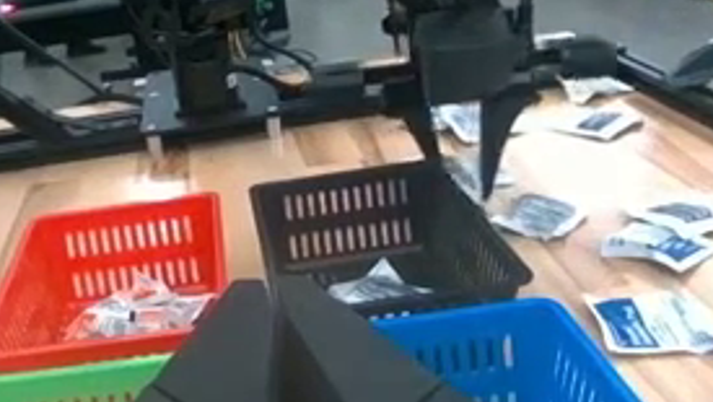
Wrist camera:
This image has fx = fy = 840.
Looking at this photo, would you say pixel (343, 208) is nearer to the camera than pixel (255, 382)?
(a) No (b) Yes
a
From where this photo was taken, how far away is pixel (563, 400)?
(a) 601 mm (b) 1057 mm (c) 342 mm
c
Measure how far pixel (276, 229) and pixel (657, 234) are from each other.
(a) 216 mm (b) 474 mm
a
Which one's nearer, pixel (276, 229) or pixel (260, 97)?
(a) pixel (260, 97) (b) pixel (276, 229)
b
